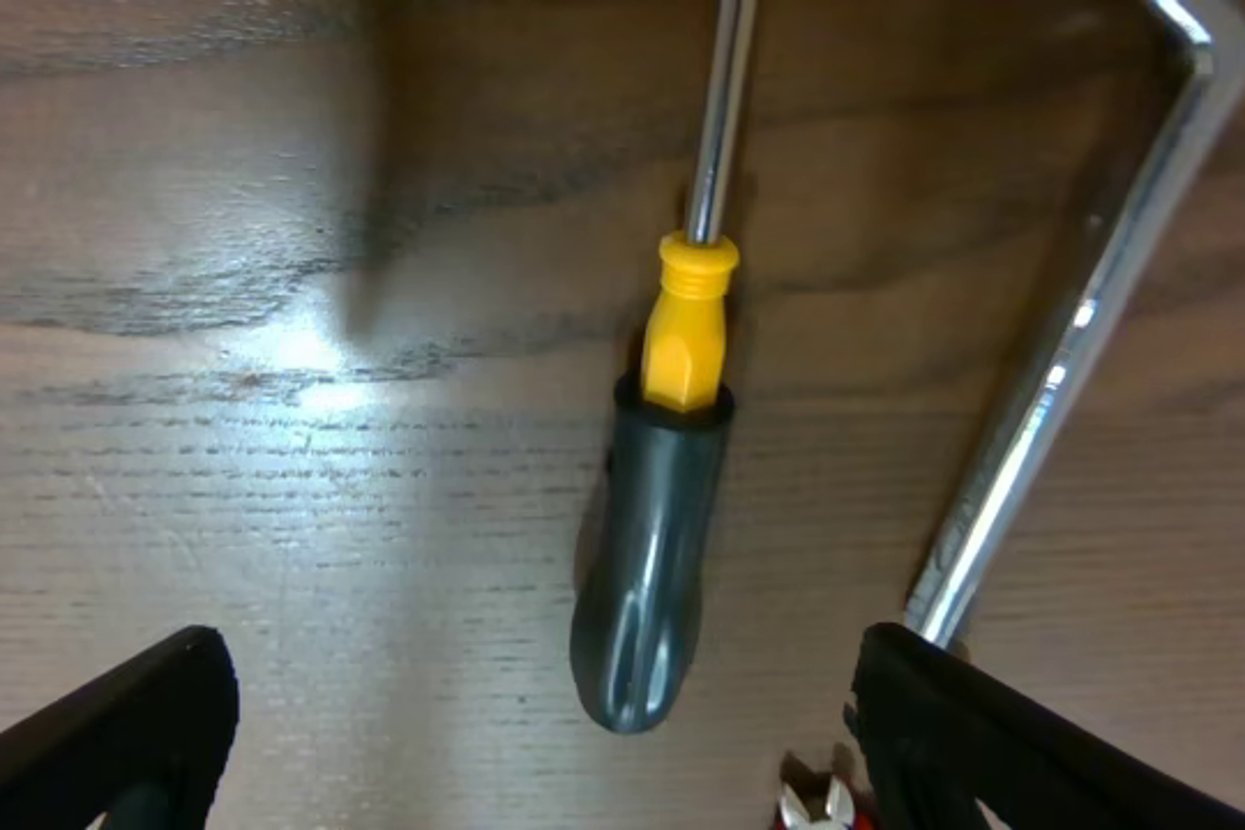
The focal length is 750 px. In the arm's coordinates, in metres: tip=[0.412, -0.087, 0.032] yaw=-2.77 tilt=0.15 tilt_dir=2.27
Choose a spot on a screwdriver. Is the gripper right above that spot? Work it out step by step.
Screwdriver: pixel (637, 614)
Spot straight below the gripper: (519, 474)
Error right in the picture ~ 0.019 m
Error up in the picture ~ -0.016 m
Picture right, in the arm's axes = (cos(yaw), sin(yaw)) = (cos(-2.77), sin(-2.77)) = (-0.932, -0.363)
Picture up, in the arm's axes = (-sin(yaw), cos(yaw)) = (0.363, -0.932)
Move = error right * picture right + error up * picture up = 0.019 * (-0.932, -0.363) + (-0.016) * (0.363, -0.932) = (-0.024, 0.008) m
New position = tip + move = (0.412, -0.087) + (-0.024, 0.008) = (0.388, -0.079) m
Length of the move = sqrt((-0.024)**2 + 0.008**2) = 0.025 m
Lined up (within 0.02 m)? 0.025 >= 0.02, so no
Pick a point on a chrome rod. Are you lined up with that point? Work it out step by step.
Chrome rod: pixel (1140, 217)
Spot straight below the gripper: (519, 474)
Error right in the picture ~ 0.084 m
Error up in the picture ~ 0.049 m
Picture right, in the arm's axes = (cos(yaw), sin(yaw)) = (cos(-2.77), sin(-2.77)) = (-0.932, -0.363)
Picture up, in the arm's axes = (-sin(yaw), cos(yaw)) = (0.363, -0.932)
Move = error right * picture right + error up * picture up = 0.084 * (-0.932, -0.363) + 0.049 * (0.363, -0.932) = (-0.061, -0.076) m
New position = tip + move = (0.412, -0.087) + (-0.061, -0.076) = (0.351, -0.163) m
Length of the move = sqrt((-0.061)**2 + (-0.076)**2) = 0.097 m
Lined up (within 0.02 m)? 0.097 >= 0.02, so no
